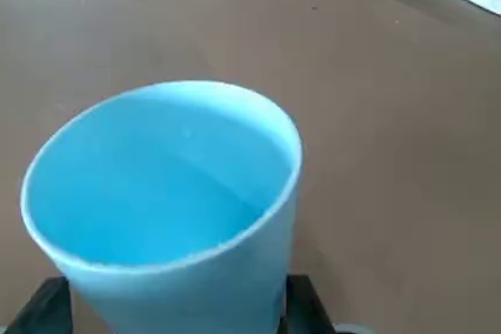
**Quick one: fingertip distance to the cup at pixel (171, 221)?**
Distance is 25 mm.

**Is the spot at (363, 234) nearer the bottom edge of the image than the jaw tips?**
No.

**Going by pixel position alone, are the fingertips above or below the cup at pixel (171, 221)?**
In the 2D image, the fingertips are below the cup at pixel (171, 221).

